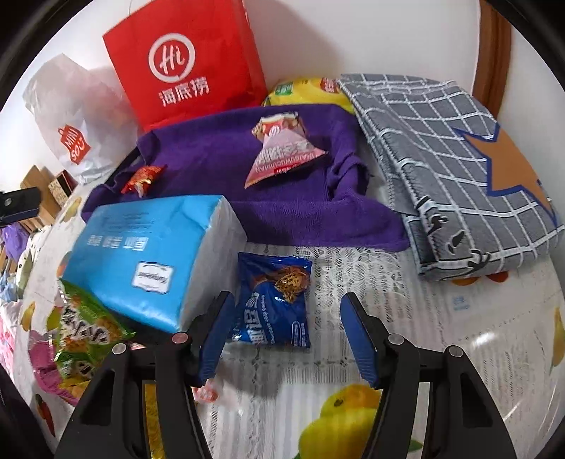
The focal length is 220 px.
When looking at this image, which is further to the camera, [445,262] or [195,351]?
[445,262]

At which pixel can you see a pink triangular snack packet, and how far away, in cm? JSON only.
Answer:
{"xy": [283, 155], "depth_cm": 18.5}

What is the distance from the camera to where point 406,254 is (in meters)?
0.150

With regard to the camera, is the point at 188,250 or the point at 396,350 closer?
the point at 396,350

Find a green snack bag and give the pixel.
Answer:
(83, 335)

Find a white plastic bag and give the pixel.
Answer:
[78, 117]

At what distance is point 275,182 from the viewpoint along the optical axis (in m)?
0.203

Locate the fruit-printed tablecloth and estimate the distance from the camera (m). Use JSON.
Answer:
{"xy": [441, 318], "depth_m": 0.116}

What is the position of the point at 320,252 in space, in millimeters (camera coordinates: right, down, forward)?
(25, 9, 162)

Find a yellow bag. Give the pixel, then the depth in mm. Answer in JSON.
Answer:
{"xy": [304, 90], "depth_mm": 277}

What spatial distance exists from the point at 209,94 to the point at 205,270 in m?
0.287

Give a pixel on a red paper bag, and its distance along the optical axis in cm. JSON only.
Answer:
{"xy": [187, 67], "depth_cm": 21.7}

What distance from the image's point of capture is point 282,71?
31.3 centimetres

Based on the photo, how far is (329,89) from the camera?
27.8 centimetres

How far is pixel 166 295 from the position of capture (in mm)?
92

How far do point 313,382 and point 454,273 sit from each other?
113 millimetres

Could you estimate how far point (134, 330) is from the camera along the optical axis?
0.345 ft

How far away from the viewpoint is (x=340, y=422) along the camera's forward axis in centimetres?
9.1

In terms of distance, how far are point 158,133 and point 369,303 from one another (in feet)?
1.320

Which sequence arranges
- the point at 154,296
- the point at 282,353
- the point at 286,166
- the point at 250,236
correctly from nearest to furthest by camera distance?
the point at 154,296, the point at 282,353, the point at 250,236, the point at 286,166

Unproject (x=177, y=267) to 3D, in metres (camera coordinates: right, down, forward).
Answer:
(-0.055, 0.014, 0.100)

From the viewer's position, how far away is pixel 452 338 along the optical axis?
0.348 feet

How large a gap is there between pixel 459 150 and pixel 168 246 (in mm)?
311
